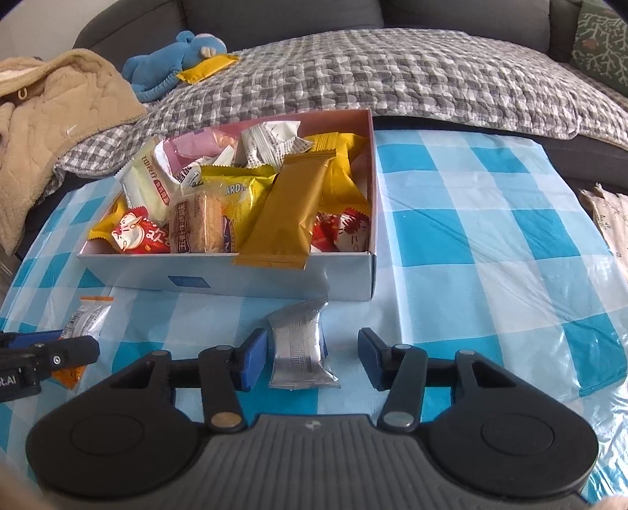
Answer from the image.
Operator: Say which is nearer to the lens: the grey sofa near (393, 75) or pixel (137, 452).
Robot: Pixel (137, 452)
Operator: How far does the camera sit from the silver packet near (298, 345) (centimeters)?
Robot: About 15.1 centimeters
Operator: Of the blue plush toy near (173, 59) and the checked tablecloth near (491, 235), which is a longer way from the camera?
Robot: The blue plush toy
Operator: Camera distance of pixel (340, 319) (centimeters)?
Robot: About 17.7 centimeters
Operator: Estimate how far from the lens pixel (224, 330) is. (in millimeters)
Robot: About 185 millimeters
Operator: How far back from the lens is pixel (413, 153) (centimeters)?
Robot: About 27.6 centimeters
